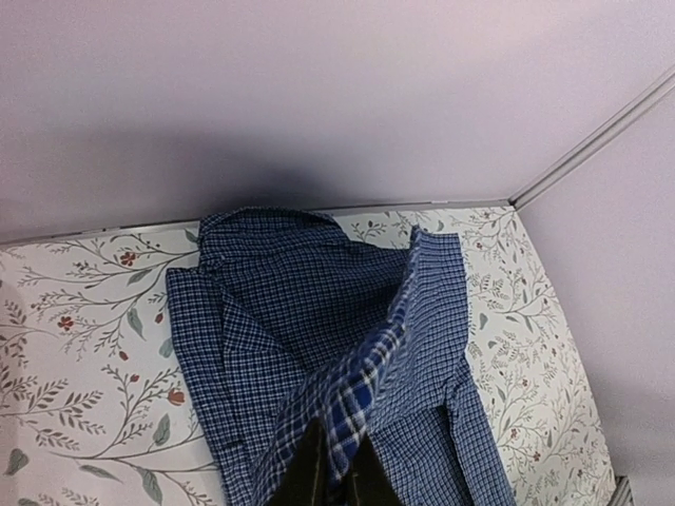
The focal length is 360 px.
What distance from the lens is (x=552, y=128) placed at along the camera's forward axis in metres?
0.496

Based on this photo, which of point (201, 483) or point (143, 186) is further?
point (143, 186)

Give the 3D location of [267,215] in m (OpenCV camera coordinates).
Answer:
(-0.076, -0.037, 0.405)

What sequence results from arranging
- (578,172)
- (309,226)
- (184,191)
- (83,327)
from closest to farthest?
1. (83,327)
2. (184,191)
3. (309,226)
4. (578,172)

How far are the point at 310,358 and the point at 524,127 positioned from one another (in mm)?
416

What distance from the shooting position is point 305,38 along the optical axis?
227 millimetres

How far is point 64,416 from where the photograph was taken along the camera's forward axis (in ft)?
0.758

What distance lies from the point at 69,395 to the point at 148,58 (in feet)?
0.934

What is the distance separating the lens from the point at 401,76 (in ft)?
0.972

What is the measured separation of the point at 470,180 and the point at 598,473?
2.140 feet

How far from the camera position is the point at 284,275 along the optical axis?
1.238ft

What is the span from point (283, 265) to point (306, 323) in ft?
0.219

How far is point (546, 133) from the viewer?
507 mm

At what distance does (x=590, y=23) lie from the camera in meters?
0.276

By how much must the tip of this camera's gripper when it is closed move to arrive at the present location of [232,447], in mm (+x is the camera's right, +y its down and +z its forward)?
(-90, 125, 183)

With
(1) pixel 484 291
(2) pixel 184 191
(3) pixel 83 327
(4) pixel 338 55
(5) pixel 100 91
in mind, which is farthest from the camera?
(1) pixel 484 291

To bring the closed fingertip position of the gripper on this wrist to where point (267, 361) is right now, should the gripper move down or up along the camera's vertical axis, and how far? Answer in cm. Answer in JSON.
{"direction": "down", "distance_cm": 5.1}

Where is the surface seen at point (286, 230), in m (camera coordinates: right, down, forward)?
(-0.056, -0.021, 0.417)

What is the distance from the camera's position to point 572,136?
55.3cm

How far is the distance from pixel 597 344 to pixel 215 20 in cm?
84.6

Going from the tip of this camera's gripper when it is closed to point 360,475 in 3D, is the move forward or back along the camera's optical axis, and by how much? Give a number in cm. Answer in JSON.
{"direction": "back", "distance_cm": 3.0}

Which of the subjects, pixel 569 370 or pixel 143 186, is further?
pixel 569 370

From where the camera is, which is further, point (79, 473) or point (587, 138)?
point (587, 138)

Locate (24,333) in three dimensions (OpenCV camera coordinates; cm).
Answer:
(-28.7, 7.9, 24.2)

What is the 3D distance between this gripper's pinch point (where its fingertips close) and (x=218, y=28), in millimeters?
232

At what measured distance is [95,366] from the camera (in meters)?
0.266

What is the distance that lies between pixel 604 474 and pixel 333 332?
2.260 feet
